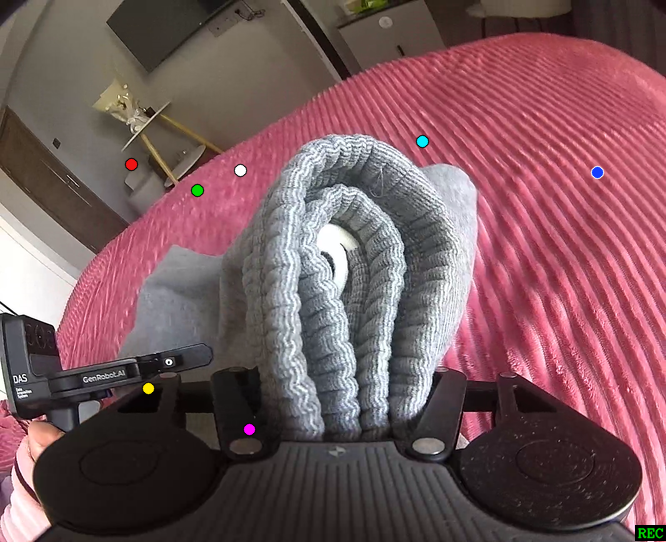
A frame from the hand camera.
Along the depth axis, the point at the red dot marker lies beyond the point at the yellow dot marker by 1967 mm.
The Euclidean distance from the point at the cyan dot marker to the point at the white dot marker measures 326 mm.
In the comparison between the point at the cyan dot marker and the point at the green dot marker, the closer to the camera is the point at the cyan dot marker.
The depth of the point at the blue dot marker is 177 mm.
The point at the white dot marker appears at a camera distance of 497 mm.
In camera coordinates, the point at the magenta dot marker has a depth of 63 mm.
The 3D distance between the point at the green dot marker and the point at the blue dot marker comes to 618 mm.
